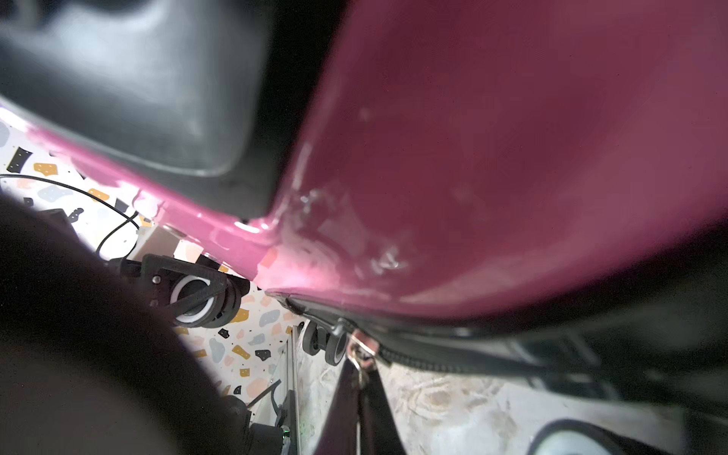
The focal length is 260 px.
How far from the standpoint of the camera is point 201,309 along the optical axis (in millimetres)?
274

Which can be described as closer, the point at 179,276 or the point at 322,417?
the point at 179,276

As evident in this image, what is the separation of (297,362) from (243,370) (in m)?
0.25

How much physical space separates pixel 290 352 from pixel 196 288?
1.427 feet

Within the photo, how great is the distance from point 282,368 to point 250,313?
15.7 centimetres

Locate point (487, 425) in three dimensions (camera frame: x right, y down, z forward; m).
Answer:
(0.082, 0.119, 0.162)

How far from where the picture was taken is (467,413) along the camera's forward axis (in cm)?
17.7

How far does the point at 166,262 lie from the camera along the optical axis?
0.810ft

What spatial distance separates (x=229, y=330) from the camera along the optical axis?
26.66 inches

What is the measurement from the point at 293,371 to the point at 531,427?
0.52 metres

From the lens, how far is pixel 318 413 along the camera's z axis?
0.38 meters

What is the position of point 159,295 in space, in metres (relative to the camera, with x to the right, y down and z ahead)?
(-0.194, 0.063, 0.248)

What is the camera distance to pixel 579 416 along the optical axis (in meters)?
0.12

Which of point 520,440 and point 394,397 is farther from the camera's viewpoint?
point 394,397

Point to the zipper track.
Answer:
[453,355]

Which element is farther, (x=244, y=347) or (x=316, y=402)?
(x=244, y=347)

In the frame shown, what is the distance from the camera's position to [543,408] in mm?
140

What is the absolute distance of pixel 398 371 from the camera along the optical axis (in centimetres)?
25.6
